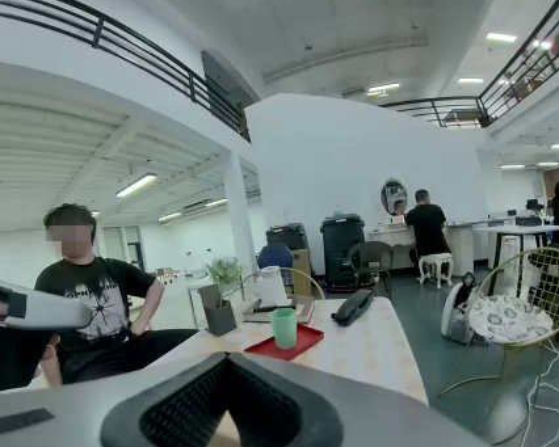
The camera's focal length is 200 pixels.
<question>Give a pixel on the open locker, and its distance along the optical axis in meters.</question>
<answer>no open locker visible</answer>
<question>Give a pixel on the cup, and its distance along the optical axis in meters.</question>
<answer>(284, 329), 0.45 meters</answer>
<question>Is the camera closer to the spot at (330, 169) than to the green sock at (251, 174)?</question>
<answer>not found</answer>
